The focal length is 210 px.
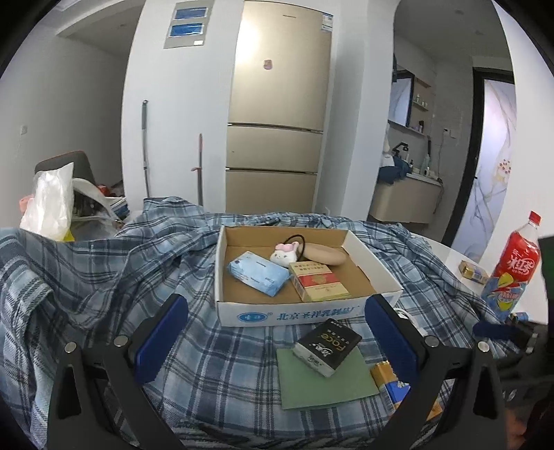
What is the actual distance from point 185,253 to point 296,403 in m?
0.258

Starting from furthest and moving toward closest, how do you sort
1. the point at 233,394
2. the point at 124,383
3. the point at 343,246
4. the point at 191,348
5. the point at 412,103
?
the point at 412,103 > the point at 343,246 > the point at 191,348 > the point at 233,394 > the point at 124,383

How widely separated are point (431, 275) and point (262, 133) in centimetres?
100.8

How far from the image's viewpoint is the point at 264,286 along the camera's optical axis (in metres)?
0.266

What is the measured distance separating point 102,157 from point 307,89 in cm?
306.5

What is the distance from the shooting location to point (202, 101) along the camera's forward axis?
4.196ft

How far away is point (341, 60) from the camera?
3.901 ft

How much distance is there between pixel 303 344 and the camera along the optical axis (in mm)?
182

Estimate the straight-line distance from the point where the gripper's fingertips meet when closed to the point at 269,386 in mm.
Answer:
112

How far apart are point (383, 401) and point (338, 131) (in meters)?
1.593

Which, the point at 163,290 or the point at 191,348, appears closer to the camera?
the point at 191,348

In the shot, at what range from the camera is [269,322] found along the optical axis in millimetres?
220

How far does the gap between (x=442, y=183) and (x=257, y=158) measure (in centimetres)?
162.3

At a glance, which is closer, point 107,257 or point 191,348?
point 191,348

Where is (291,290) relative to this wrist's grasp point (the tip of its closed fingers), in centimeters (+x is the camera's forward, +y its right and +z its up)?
(15.6, 2.0, -4.3)

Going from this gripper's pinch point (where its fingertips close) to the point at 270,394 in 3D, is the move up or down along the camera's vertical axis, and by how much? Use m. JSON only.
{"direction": "down", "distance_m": 0.112}

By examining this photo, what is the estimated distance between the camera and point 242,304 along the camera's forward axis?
0.199 meters

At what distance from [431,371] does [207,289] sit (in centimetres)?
25.8

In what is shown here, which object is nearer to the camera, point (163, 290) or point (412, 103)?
point (163, 290)

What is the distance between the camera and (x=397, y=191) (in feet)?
4.558

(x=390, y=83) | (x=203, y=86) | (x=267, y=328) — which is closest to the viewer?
(x=267, y=328)

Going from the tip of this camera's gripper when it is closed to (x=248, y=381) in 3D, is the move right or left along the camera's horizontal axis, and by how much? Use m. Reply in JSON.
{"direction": "left", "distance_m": 0.027}

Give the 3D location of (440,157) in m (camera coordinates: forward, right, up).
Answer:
(1.577, 1.651, 0.768)

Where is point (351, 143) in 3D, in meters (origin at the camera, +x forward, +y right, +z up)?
(1.254, 0.488, 0.592)

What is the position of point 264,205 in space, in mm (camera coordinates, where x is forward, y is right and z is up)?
(1230, -72, 166)

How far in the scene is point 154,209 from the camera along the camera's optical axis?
14.85 inches

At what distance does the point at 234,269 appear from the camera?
0.934 feet
